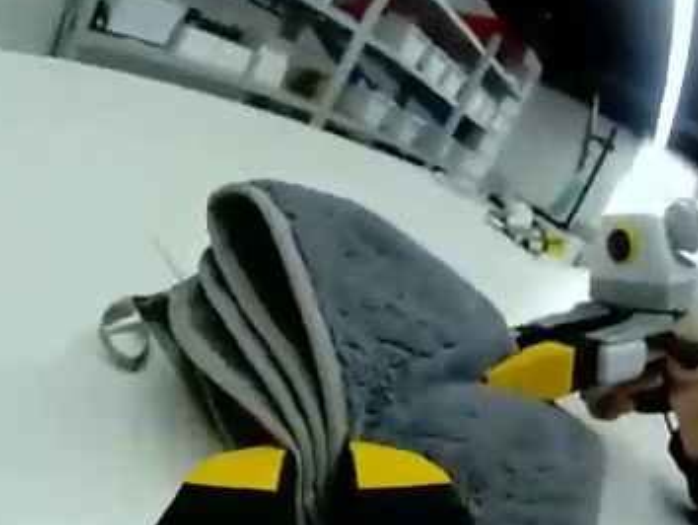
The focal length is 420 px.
> Would the point at x=160, y=14 be farther from the viewpoint than the point at x=499, y=139? (yes/no)
No
> Report the depth value at the point at x=231, y=62. (in meters)
2.11 meters
> How far would I have to move to get from the point at x=499, y=139 to the point at x=38, y=32 in a straight line? (in meters)
5.18 meters
> What's the distance from my viewpoint to the point at x=180, y=156? (in meters)
0.39 meters
> Camera distance of the point at x=328, y=34? (in meters)
2.85 meters
> What's the distance to the point at x=217, y=506 from the camera position? (in meters)
0.08 meters
